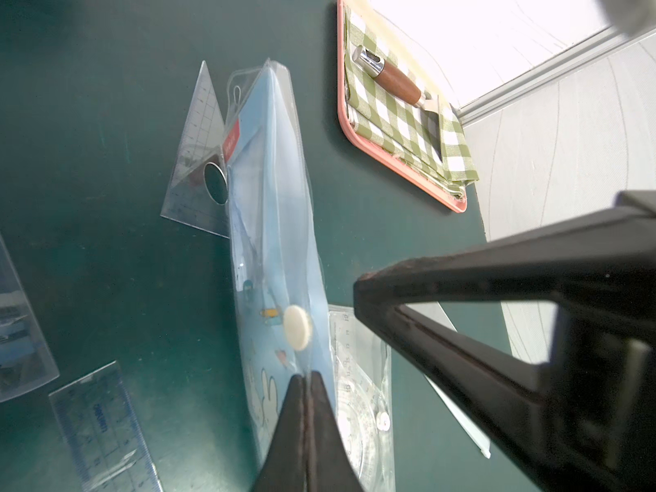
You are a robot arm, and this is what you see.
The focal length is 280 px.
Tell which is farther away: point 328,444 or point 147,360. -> When point 328,444 and point 147,360 are compared by camera distance, the farther is point 147,360.
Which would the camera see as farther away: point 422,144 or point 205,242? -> Ranking point 422,144 and point 205,242 by depth, the farther comes out as point 422,144.
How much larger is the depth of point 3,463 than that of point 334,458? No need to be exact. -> The distance from the camera to point 3,463 exceeds that to point 334,458 by 31 millimeters.
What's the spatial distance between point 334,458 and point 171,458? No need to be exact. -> The actual distance between point 334,458 and point 171,458 is close to 120 millimeters.
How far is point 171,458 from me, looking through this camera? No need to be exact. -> Point 171,458 sits 135 millimeters from the camera.
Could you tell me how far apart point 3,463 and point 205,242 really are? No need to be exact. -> In the real scene, point 3,463 and point 205,242 are separated by 116 millimeters, point to point.
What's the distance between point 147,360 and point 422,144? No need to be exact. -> The direct distance between point 147,360 and point 422,144 works out to 416 millimeters.
